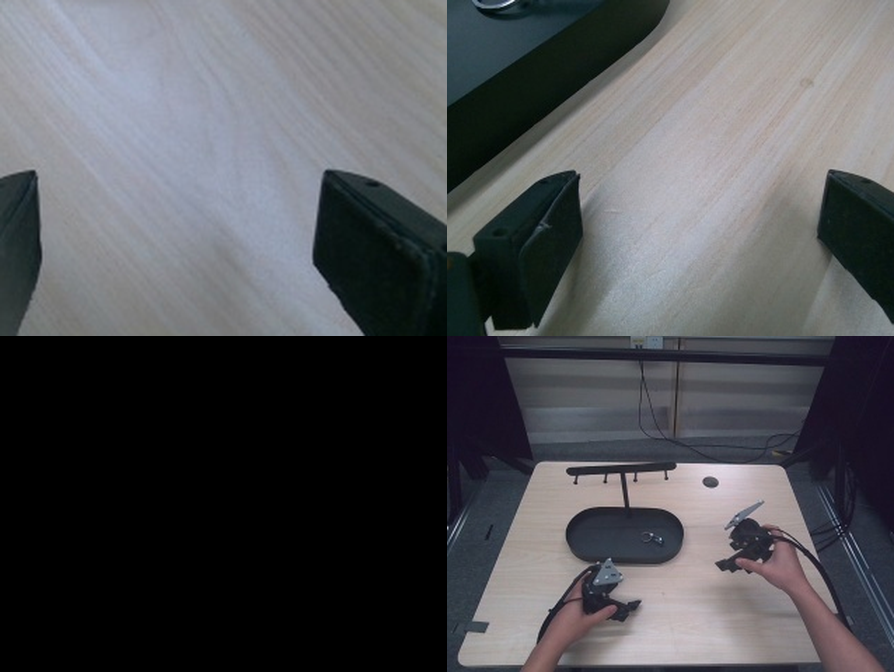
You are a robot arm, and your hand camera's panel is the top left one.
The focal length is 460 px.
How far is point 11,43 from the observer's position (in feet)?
0.561

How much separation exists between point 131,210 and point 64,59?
0.066 meters

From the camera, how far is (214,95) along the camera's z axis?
0.584 feet

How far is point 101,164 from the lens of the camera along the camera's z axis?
166 mm

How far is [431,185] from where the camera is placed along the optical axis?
183 mm

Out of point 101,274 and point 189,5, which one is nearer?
point 101,274

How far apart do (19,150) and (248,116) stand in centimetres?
8.8

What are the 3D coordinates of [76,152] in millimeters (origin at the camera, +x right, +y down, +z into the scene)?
(-55, -6, 166)

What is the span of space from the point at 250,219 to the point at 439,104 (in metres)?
0.085

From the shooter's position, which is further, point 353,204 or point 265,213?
point 265,213

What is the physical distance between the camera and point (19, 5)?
0.573 feet

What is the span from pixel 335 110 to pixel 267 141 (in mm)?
28

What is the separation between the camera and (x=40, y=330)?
0.152m

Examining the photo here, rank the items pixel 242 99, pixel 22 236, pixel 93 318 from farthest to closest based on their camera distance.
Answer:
1. pixel 242 99
2. pixel 93 318
3. pixel 22 236

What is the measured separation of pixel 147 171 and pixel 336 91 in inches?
3.08

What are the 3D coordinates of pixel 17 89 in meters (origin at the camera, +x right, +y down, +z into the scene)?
(-0.080, -0.031, 0.168)

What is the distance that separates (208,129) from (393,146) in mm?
69

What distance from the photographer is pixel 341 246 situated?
0.097 m

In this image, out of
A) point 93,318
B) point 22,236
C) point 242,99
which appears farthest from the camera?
point 242,99

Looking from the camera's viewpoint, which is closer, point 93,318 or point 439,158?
point 93,318

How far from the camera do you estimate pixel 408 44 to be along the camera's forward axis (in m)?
0.193

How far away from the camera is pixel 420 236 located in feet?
0.257

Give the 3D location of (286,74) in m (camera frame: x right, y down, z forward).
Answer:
(0.023, -0.036, 0.184)
